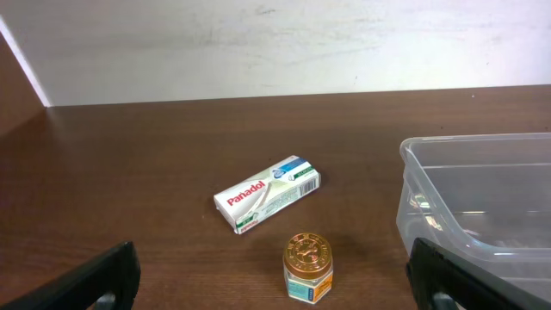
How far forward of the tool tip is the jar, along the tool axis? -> 9.6 centimeters forward.
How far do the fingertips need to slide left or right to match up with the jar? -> From here, 2.5 centimeters to the right.
